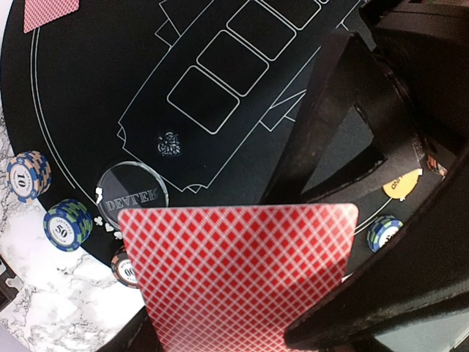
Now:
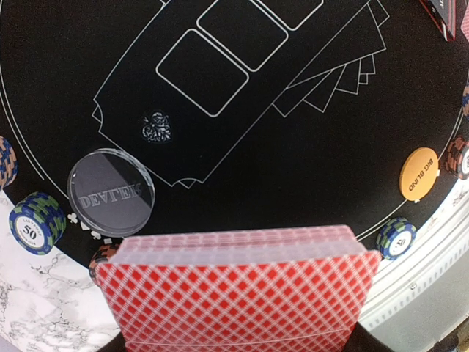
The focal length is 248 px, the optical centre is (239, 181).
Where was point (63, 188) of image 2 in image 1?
[91, 195]
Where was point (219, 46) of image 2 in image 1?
[215, 78]
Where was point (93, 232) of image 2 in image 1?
[116, 233]
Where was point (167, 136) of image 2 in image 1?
[177, 151]
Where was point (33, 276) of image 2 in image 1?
[58, 278]
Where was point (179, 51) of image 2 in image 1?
[184, 83]
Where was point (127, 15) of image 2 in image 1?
[142, 55]
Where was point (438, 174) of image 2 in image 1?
[421, 173]
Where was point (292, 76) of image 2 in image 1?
[274, 98]
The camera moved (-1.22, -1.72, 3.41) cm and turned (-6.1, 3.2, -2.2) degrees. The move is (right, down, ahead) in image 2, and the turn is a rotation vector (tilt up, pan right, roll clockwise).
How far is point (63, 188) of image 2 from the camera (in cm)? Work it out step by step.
Match in image 1: (91, 195)
Lens distortion: too large to triangulate
Estimated depth ≈ 14.3 cm
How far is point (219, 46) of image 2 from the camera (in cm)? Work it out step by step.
Match in image 1: (215, 78)
Lens distortion: too large to triangulate
Estimated depth ≈ 12.5 cm
